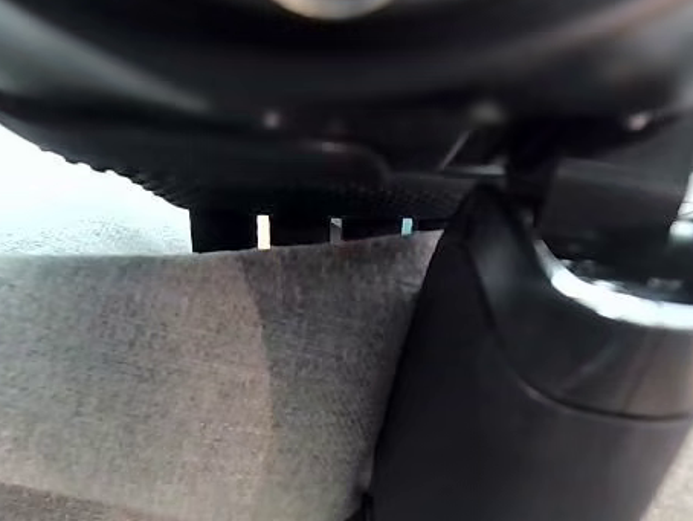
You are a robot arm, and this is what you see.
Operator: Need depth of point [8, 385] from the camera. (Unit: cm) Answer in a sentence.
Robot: It's roughly 6.3 cm from the lens.
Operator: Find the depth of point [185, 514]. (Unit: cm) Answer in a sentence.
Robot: It's 6.4 cm away.
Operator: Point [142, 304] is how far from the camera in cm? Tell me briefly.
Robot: Depth: 6.4 cm.
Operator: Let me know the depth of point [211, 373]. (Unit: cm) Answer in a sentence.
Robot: That's 6.3 cm.
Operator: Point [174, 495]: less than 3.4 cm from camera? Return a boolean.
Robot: False
